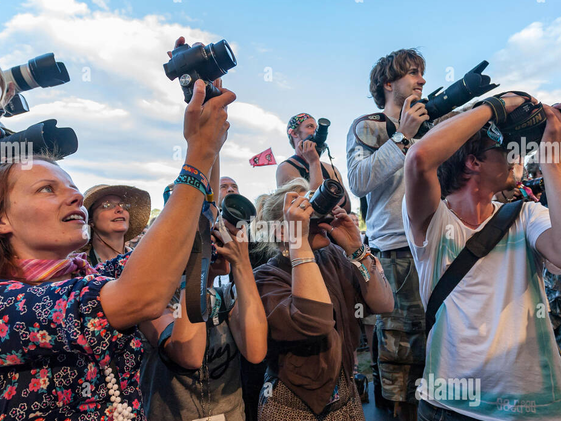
- the straw hat seen at (127, 196) width estimate: 11 inches
- the black dslr camera seen at (17, 141) distance from the straw hat seen at (127, 196): 31 inches
